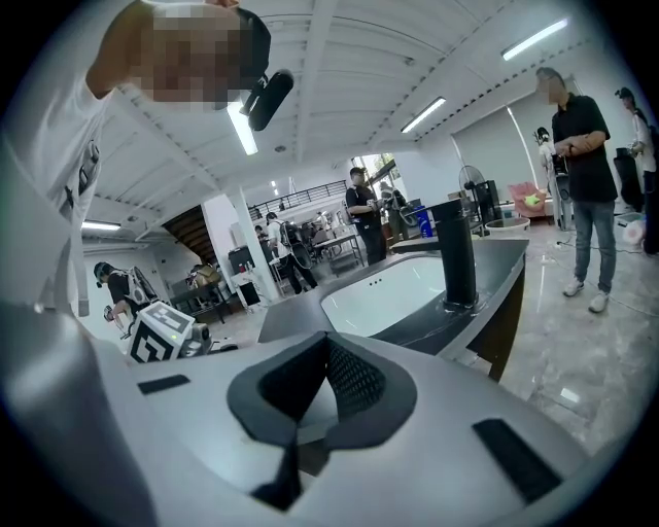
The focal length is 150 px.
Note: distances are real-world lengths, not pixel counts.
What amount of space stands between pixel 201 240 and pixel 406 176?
22.476 feet

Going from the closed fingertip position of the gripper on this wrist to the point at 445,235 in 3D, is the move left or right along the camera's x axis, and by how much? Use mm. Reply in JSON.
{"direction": "right", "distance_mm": 188}

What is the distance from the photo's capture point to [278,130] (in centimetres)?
206.3

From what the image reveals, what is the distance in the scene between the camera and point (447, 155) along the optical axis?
3103 millimetres

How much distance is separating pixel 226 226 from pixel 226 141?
251.1 centimetres

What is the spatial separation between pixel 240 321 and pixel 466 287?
3192 mm

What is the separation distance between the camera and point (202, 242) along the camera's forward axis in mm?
3954

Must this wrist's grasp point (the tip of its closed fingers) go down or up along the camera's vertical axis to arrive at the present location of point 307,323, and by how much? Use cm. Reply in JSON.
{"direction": "down", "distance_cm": 10.3}

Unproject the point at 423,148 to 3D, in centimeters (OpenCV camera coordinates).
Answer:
(276.1, -324.0, 359.2)

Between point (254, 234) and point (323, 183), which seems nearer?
point (254, 234)

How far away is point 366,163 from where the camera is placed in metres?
4.794

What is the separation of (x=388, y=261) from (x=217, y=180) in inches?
149.25

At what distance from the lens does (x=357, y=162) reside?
4.785m

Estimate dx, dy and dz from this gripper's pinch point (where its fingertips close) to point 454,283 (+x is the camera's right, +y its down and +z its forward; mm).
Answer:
(216, -11, 111)

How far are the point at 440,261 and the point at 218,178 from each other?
154.83 inches

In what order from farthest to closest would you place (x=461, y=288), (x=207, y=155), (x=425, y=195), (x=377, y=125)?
1. (x=425, y=195)
2. (x=377, y=125)
3. (x=207, y=155)
4. (x=461, y=288)

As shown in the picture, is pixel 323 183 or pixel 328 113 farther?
pixel 323 183

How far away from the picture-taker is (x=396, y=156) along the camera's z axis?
4.545 meters

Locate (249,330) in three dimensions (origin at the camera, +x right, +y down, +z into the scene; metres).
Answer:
(-1.239, 1.119, 2.127)

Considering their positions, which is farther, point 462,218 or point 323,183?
point 323,183

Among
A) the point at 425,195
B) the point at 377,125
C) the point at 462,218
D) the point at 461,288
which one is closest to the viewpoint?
the point at 462,218

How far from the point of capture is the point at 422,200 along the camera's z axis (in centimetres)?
445.1

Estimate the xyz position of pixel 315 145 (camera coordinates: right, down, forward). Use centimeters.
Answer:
(-30.4, -243.9, 291.0)

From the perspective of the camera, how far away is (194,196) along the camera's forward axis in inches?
104.22

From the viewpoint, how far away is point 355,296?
0.534 m

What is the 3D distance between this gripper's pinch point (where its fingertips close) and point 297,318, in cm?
32.3

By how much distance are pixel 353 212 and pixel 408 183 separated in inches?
160.07
